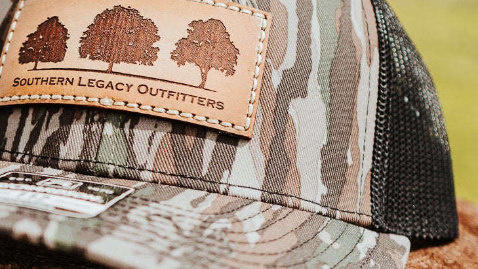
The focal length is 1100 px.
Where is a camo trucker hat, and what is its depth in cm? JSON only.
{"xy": [187, 121], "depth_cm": 38.7}
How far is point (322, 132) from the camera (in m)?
0.40
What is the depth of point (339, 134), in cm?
39.9
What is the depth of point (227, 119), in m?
0.39
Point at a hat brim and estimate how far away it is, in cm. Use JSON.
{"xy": [149, 238], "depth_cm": 32.5}
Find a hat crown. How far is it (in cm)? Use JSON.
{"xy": [186, 152], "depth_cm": 38.3}
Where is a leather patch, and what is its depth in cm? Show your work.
Pixel: (136, 54)
Endpoints: (4, 43), (262, 65)
Span in the image = sqrt((262 - 4)^2 + (65 - 43)^2) = 259 px
True span: about 9.5 cm
Depth = focal length * true span / span in the image = 1100 * 9.5 / 259 = 40.3 cm
